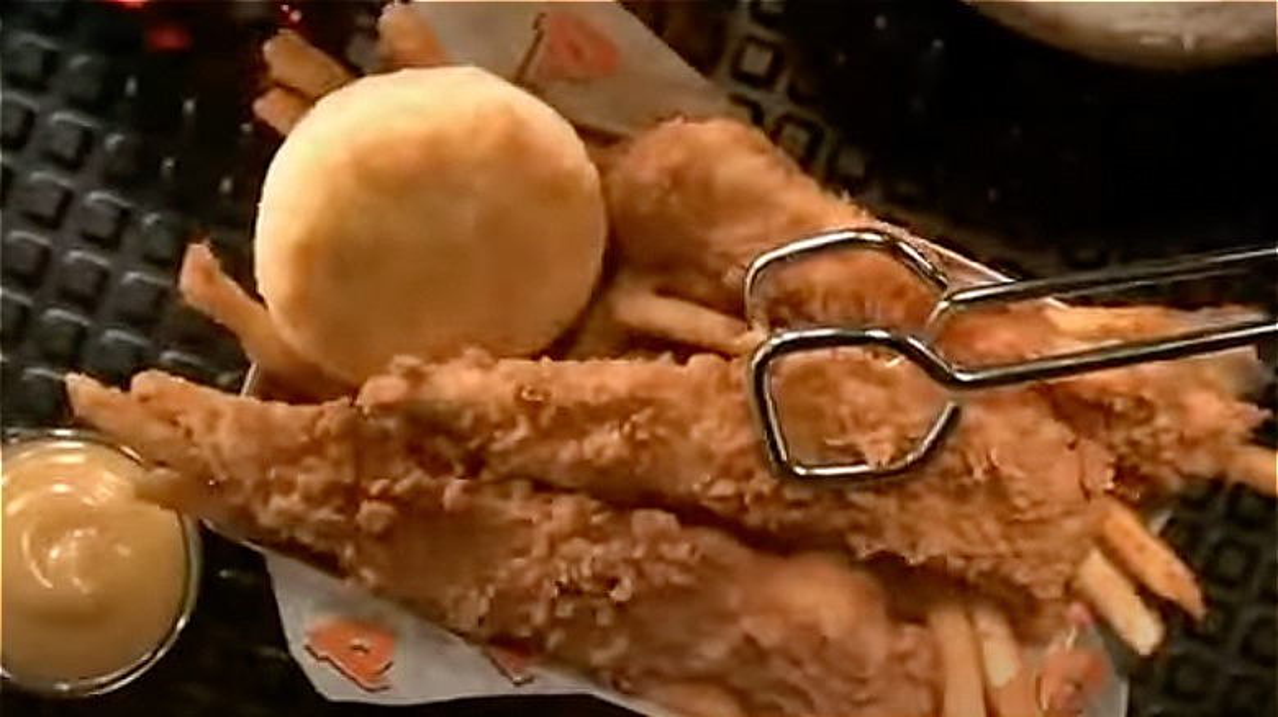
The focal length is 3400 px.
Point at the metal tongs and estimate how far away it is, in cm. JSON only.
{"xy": [970, 375], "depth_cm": 63.9}
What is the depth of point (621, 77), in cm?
72.4
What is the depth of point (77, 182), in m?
0.756
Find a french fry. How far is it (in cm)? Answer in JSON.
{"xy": [248, 323], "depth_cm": 69.2}
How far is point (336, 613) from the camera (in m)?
0.709
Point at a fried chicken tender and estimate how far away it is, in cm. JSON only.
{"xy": [726, 470], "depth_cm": 67.3}
